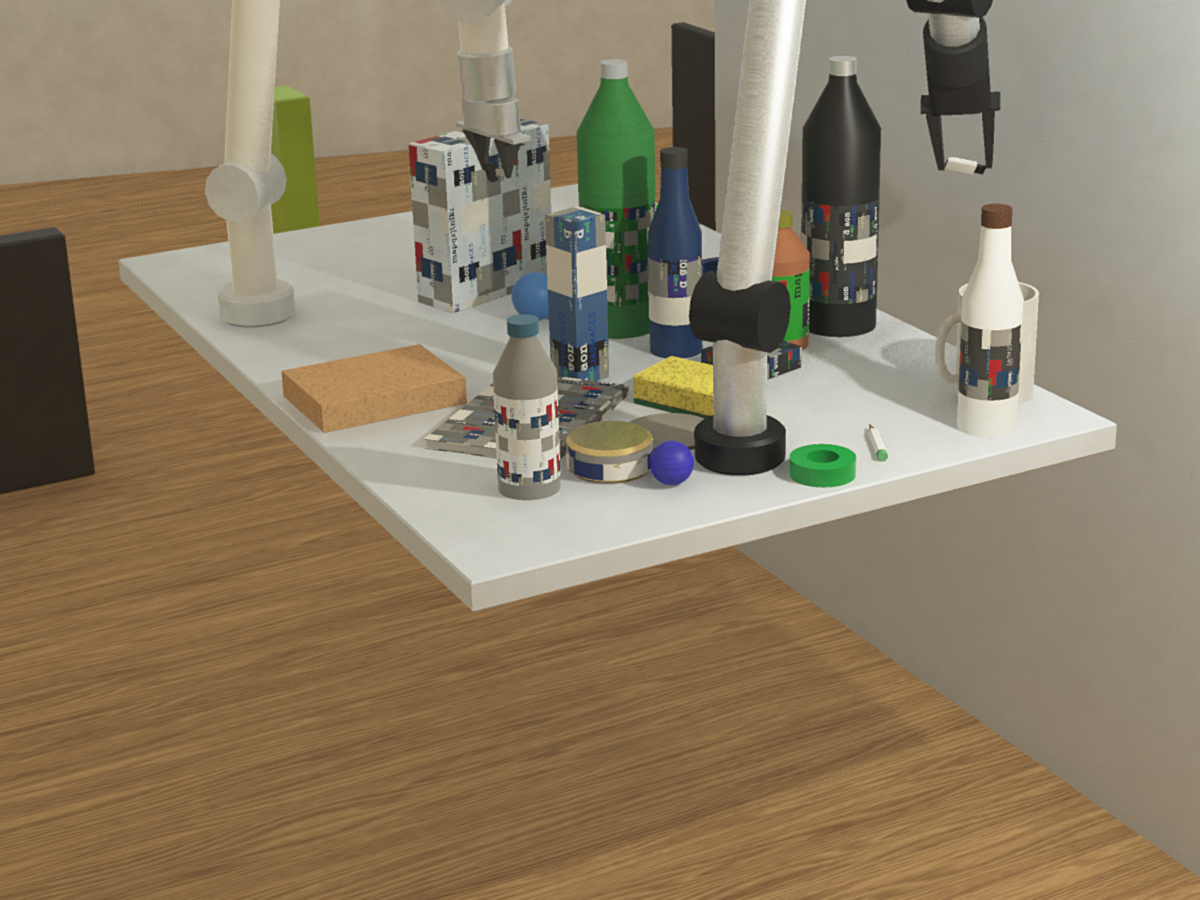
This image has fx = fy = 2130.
Q: How far back from the lens is the bottle at (620,193)?
A: 4.56 metres B: 2.38 metres
A: B
Q: Which is farther away in this picture, the ball at (671,463) or the plug at (964,166)?
A: the ball B: the plug
A: B
Q: Does the surface at (395,410) fall at a range of less than 1 metre from the camera?
A: Yes B: No
A: B
